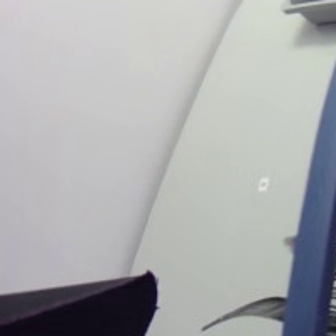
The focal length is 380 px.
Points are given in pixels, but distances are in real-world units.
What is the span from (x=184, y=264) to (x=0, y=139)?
0.36 m

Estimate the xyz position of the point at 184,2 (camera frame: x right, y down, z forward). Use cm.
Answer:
(2.0, -34.8, 76.0)

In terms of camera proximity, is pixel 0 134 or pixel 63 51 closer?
pixel 0 134

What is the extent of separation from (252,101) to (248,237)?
0.750 feet

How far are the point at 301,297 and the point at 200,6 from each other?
0.76 metres

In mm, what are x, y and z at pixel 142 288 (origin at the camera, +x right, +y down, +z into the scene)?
(-8, 31, 98)

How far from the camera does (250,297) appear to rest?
1.418 ft

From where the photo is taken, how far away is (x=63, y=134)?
0.64 meters

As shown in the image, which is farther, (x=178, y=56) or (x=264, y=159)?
(x=178, y=56)

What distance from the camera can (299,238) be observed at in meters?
0.14

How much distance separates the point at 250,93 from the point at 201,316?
0.35 m

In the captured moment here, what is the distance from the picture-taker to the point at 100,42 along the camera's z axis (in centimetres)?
67.3

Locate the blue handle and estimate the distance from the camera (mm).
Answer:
(324, 215), 140 mm

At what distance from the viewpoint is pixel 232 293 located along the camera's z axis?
45.9 cm

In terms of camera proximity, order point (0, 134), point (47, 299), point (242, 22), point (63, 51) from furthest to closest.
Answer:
point (242, 22) → point (63, 51) → point (0, 134) → point (47, 299)

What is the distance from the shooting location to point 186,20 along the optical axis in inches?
30.12

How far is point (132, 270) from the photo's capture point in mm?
684

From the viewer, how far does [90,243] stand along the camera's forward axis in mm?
663
